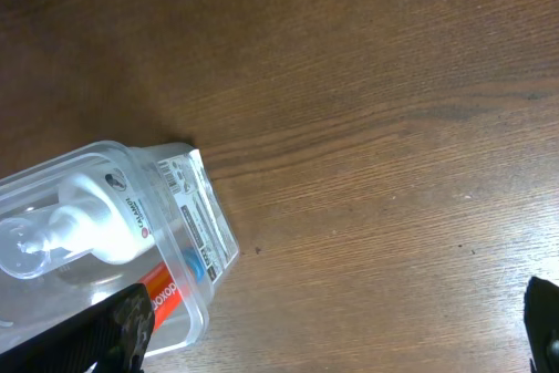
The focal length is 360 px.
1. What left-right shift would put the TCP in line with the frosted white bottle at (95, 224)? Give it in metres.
Left: 0.124 m
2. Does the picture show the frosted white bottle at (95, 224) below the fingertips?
No
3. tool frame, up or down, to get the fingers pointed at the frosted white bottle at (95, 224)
Down
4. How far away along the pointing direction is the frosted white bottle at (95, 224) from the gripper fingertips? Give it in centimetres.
9.1 cm
